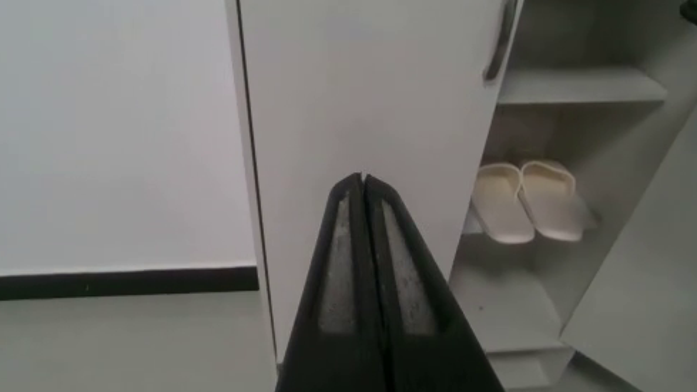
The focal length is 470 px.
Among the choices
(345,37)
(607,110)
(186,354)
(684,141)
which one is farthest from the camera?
(186,354)

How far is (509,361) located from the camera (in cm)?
100.3

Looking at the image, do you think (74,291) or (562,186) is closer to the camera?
(562,186)

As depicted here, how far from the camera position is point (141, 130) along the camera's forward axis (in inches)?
33.12

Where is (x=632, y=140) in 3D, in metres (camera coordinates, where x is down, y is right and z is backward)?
(-0.082, 0.421, -0.713)

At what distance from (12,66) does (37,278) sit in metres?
0.522

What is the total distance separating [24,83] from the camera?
0.763 metres

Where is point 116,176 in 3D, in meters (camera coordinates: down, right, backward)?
(-0.039, -0.457, -0.894)

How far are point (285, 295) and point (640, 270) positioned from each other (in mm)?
539

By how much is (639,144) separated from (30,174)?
105.2 cm

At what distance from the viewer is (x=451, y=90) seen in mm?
514

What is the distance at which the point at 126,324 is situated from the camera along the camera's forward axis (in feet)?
3.404

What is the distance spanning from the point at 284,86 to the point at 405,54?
0.127 metres

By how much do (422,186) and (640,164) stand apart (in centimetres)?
34.2

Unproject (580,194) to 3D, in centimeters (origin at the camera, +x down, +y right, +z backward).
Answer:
(-0.2, 41.1, -84.5)

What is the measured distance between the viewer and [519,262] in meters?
1.033

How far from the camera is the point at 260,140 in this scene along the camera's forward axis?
0.515 meters

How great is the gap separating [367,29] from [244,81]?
0.427ft

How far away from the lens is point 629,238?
2.330ft

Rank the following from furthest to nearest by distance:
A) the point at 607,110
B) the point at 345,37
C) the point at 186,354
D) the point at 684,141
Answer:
the point at 186,354, the point at 607,110, the point at 684,141, the point at 345,37

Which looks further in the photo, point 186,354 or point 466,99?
point 186,354

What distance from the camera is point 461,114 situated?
0.535 metres

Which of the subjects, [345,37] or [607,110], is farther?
[607,110]
